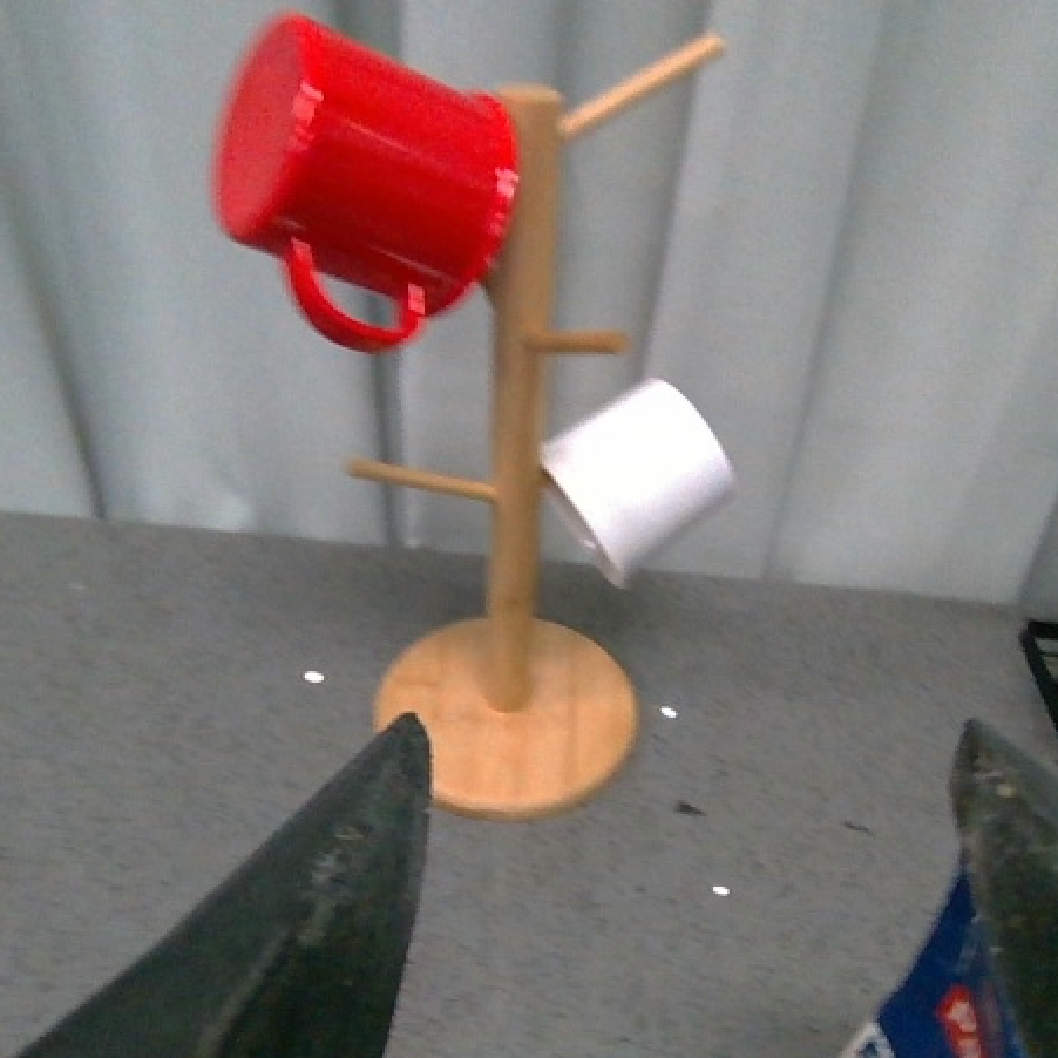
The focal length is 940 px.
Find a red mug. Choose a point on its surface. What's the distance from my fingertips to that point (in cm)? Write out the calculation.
Where the fingertips would meet: pixel (689, 748), depth ≈ 10.2 cm
Red mug: pixel (369, 174), depth ≈ 26.4 cm
Ahead = object depth − fingertip depth = 26.4 − 10.2 = 16.2 cm
Right of the fingertips ≈ -7.4 cm
Down from the fingertips ≈ -13.3 cm
Distance = √(ahead² + right² + down²) = √(16.2² + (-7.4)² + (-13.3)²) = 22.2 cm
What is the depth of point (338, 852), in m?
0.076
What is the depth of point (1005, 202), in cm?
45.2
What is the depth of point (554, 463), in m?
0.385
